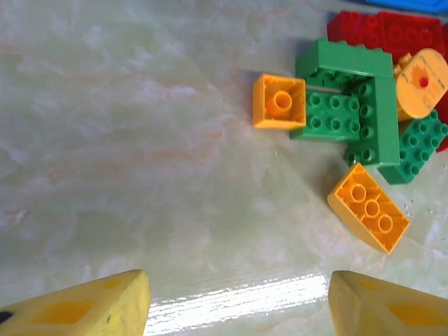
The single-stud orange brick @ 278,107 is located 127 mm from the end effector's fingertips.
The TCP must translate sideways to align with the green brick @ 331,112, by 65 mm to the right.
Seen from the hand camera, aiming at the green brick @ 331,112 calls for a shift up.
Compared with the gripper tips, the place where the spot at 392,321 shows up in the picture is lower.
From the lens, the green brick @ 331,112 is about 206 mm away.
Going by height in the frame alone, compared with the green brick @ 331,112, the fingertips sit lower.
